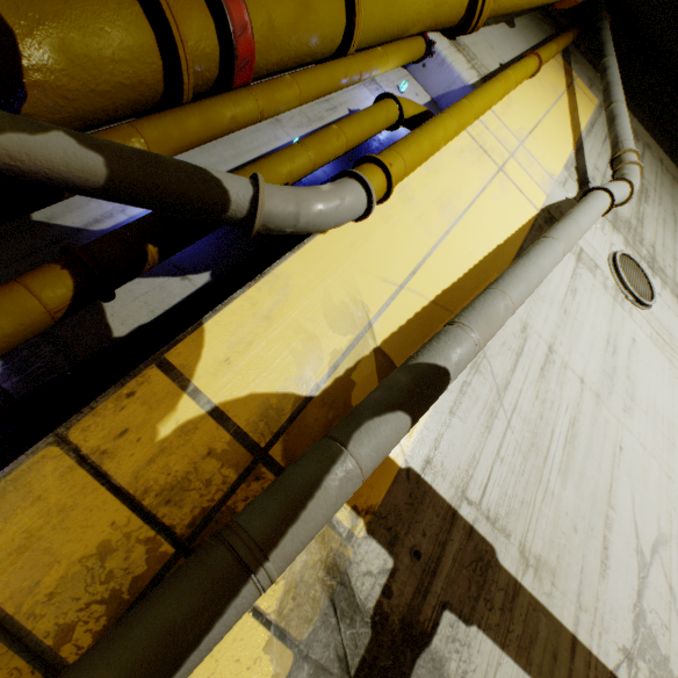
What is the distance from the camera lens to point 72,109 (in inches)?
82.6

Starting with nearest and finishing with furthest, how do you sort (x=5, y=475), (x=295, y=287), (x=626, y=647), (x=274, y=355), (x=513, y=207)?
(x=5, y=475), (x=274, y=355), (x=295, y=287), (x=626, y=647), (x=513, y=207)

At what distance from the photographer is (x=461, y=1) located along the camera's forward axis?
14.1 ft

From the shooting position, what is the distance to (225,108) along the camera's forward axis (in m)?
2.58

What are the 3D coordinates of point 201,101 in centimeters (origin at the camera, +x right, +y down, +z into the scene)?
(-92, -159, 251)

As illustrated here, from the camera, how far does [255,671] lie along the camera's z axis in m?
1.46

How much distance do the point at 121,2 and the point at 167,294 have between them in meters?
1.64

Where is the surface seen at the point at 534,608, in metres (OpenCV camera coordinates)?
(1.15, 1.58, 2.16)

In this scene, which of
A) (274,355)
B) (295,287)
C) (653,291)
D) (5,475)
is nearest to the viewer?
(5,475)

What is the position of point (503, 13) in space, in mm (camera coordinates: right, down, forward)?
(2058, -4080, 4632)

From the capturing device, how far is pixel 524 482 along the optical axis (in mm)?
2504

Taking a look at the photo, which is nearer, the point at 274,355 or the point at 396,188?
the point at 274,355

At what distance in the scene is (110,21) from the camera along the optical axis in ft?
6.81

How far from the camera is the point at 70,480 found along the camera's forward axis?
1.42 metres

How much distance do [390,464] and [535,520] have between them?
1167 millimetres

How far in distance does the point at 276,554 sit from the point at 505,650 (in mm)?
1654

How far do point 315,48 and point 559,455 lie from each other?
4113 mm

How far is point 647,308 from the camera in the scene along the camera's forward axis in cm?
454

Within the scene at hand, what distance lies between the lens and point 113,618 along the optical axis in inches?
52.3

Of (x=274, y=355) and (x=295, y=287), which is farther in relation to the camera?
(x=295, y=287)

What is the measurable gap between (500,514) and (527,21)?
905 centimetres

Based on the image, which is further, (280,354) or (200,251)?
(200,251)

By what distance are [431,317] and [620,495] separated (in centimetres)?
213
